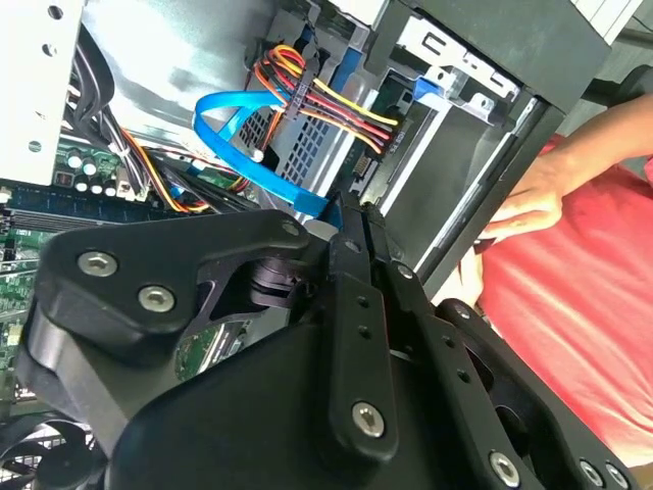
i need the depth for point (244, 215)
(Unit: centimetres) 10.3 centimetres
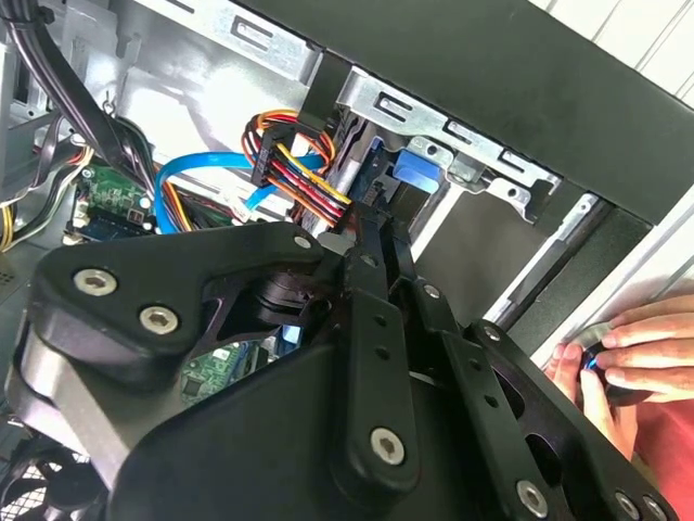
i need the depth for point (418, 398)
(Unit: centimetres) 8.6 centimetres
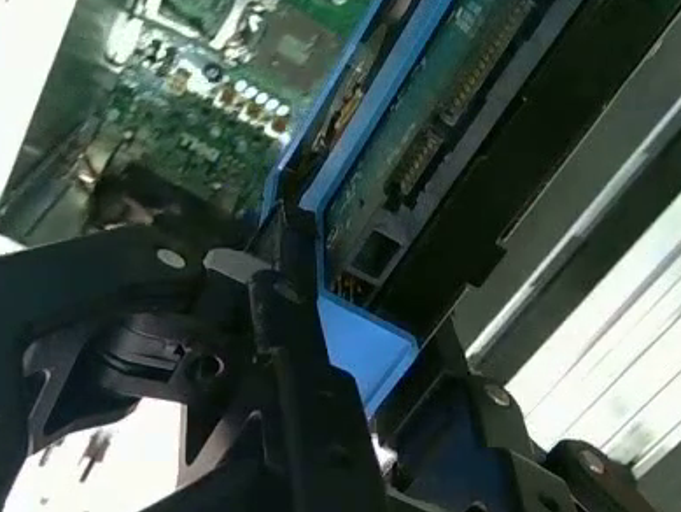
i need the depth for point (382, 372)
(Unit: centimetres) 12.7 centimetres
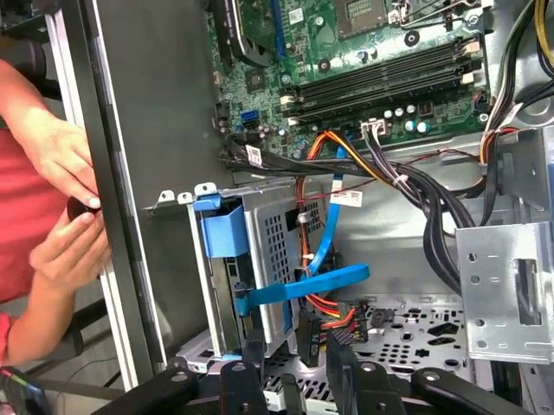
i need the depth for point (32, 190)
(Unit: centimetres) 62.9 centimetres
